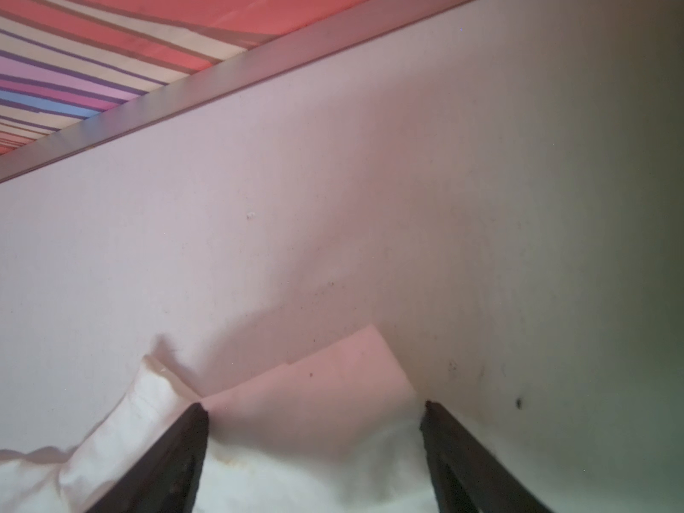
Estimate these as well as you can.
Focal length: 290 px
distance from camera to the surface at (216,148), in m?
0.141 m.
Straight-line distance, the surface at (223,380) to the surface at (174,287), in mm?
50 mm.
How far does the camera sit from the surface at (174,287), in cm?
13.7 cm.
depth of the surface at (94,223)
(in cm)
15.3 cm.
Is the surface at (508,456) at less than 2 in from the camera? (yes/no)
No.
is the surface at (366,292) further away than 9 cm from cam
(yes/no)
Yes.
